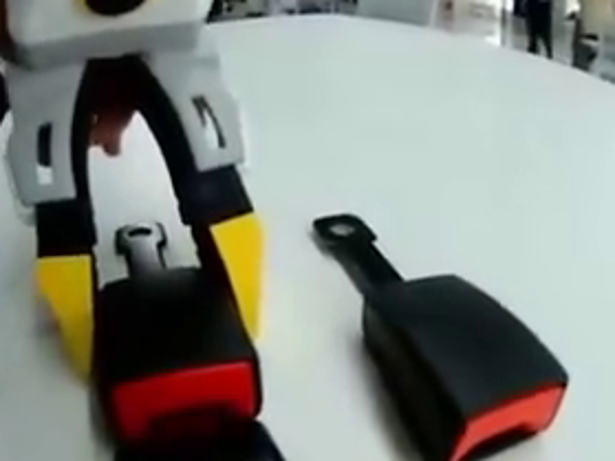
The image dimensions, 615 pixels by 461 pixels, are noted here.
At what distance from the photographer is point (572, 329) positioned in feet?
0.633

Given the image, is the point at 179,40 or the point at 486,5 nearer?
the point at 179,40

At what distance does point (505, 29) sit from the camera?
16.220 feet

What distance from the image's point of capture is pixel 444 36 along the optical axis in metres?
1.106

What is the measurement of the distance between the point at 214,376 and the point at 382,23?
4.474 ft

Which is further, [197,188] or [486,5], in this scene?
[486,5]

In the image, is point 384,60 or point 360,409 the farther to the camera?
point 384,60

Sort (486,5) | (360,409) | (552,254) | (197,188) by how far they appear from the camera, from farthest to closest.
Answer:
(486,5) → (552,254) → (197,188) → (360,409)

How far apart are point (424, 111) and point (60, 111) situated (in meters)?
0.397

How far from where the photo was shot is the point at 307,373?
0.548 ft

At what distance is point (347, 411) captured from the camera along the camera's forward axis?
153 mm

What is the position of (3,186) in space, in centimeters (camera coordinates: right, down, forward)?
(-25.2, -4.6, 33.3)

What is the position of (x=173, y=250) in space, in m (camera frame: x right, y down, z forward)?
(-0.070, 0.010, 0.237)

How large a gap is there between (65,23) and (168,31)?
0.039 m

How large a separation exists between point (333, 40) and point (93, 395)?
0.939 m

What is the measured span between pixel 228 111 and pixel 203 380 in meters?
0.110

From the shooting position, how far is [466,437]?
12.0cm

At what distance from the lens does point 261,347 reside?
7.01 inches

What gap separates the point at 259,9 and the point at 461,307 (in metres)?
5.391

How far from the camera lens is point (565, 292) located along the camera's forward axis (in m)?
0.218

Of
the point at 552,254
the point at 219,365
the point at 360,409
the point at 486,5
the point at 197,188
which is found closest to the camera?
the point at 219,365

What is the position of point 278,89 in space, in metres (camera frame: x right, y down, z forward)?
(-0.029, -0.172, 0.551)

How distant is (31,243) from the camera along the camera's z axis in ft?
0.816
